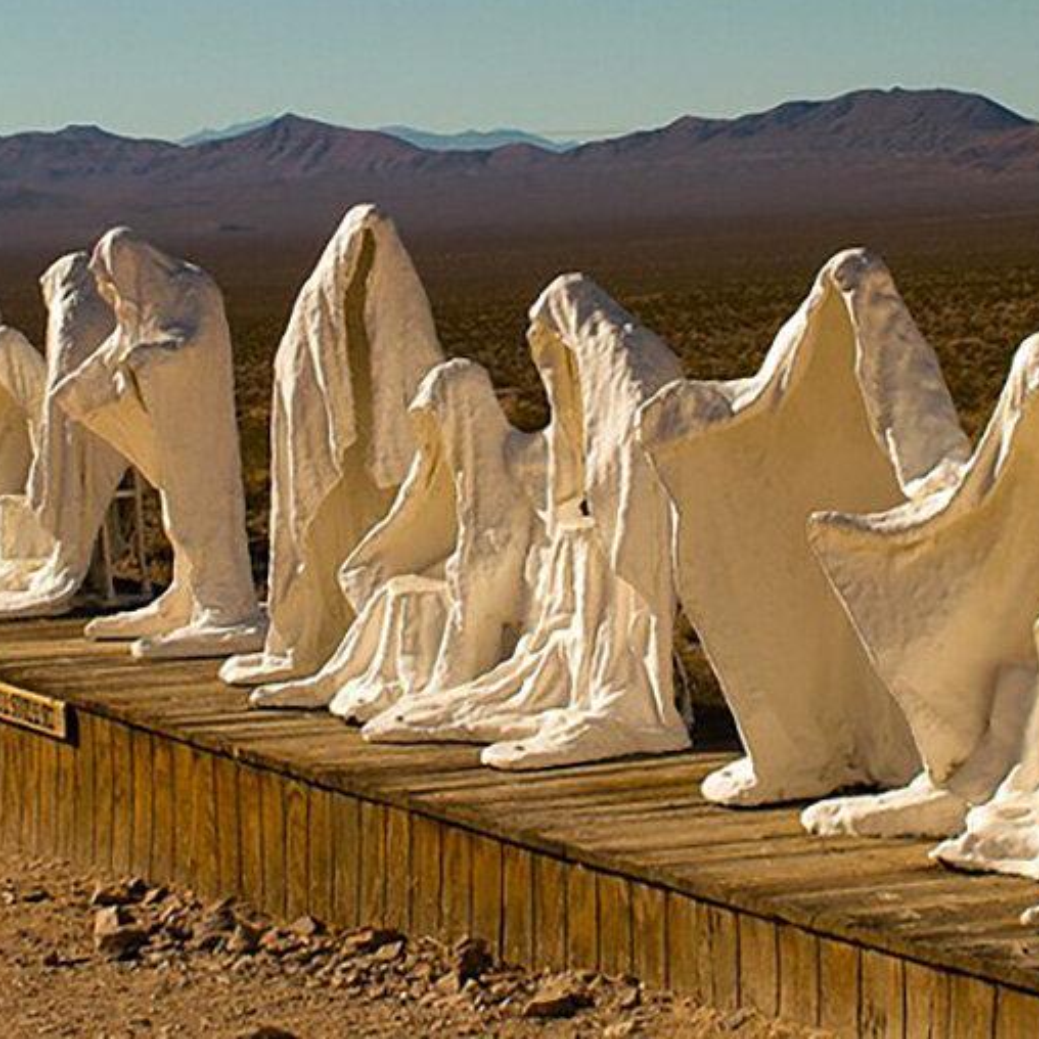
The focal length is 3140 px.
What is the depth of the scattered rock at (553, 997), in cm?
878.1
